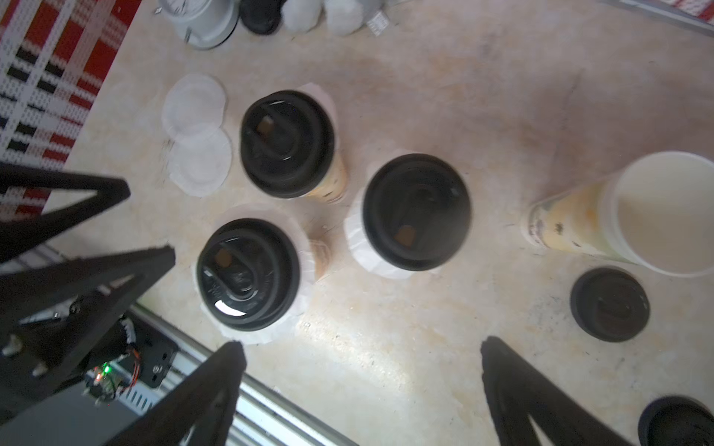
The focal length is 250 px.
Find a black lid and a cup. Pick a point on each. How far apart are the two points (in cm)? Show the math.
Black lid: pixel (417, 205), depth ≈ 19.6 cm
Cup: pixel (638, 217), depth ≈ 19.7 cm
Gap across the image ≈ 17.5 cm
Depth gap = 19.7 − 19.6 = 0.1 cm
Distance = √(gap across the image² + depth gap²) = √(17.5² + 0.1²) = 17.5 cm
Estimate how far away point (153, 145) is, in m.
0.443
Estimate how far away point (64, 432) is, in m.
0.418
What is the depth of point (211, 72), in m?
0.439
